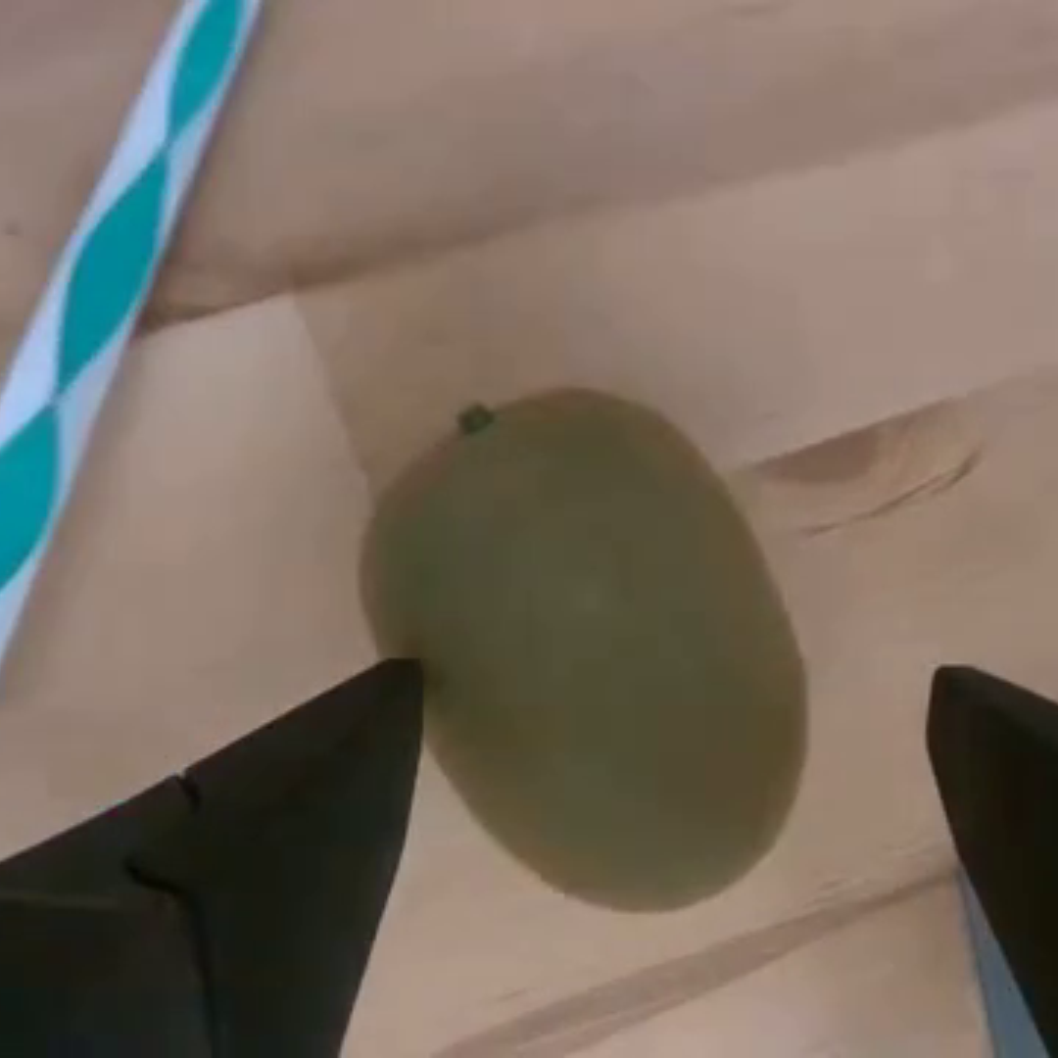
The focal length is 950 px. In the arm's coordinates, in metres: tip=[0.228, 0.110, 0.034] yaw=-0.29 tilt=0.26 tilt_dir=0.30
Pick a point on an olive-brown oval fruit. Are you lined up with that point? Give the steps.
Olive-brown oval fruit: pixel (568, 586)
Going straight down, the gripper lands at: (651, 640)
Error right in the image ≈ -0.011 m
Error up in the image ≈ 0.007 m
Image right, in the arm's axes = (cos(yaw), sin(yaw)) = (cos(-0.29), sin(-0.29)) = (0.958, -0.286)
Image up, in the arm's axes = (-sin(yaw), cos(yaw)) = (0.286, 0.958)
Move = error right × image right + error up × image up = -0.011 × (0.958, -0.286) + 0.007 × (0.286, 0.958) = (-0.009, 0.010) m
Target = tip + move = (0.228, 0.110) + (-0.009, 0.010) = (0.219, 0.120) m
Length of the move = √((-0.009)² + 0.010²) = 0.013 m
Lined up (within 0.02 m)? 0.013 < 0.02, so yes
